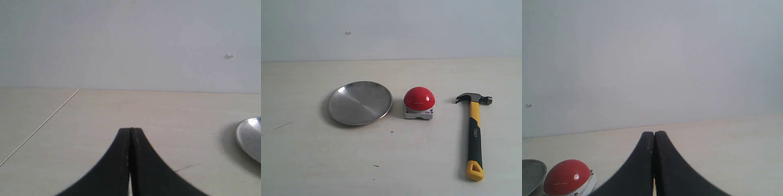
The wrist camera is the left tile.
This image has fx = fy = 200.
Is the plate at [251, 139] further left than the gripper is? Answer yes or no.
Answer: No
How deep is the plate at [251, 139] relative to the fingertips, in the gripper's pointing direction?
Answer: Approx. 274 millimetres
